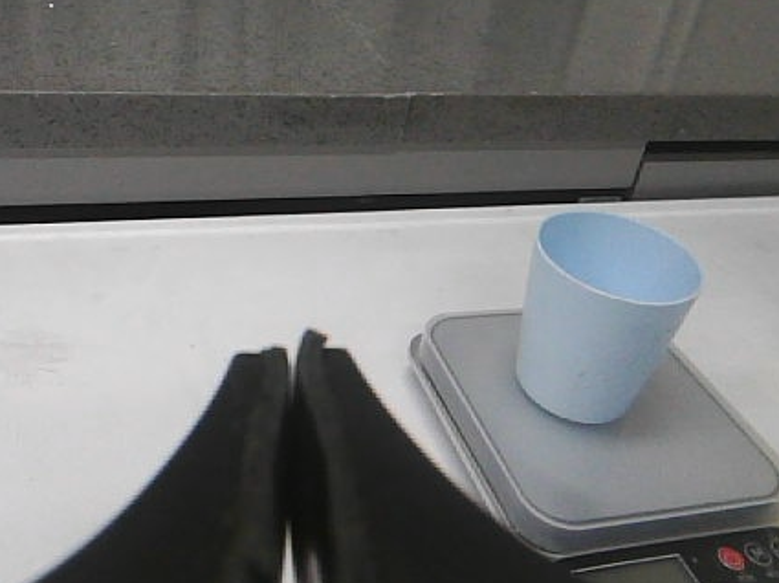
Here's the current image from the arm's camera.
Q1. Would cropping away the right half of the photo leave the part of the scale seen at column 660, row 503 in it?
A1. no

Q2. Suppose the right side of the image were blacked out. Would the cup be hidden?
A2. yes

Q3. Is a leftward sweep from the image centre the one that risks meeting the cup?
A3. no

